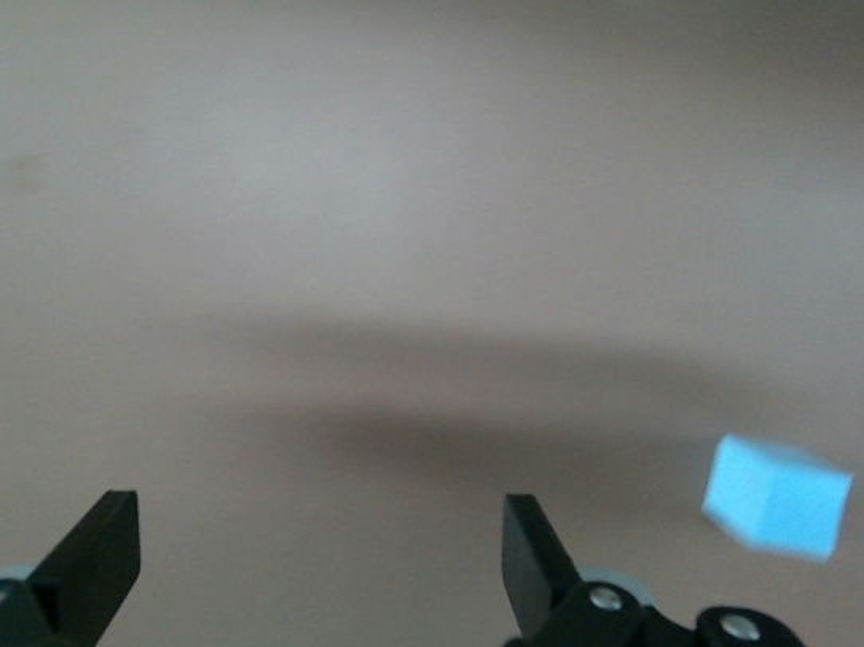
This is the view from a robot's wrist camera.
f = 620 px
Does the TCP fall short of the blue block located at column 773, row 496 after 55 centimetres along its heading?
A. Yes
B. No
B.
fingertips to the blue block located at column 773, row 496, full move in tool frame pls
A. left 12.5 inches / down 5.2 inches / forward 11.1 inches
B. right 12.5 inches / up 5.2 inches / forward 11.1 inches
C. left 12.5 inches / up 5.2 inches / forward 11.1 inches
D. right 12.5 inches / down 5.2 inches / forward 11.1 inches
D.
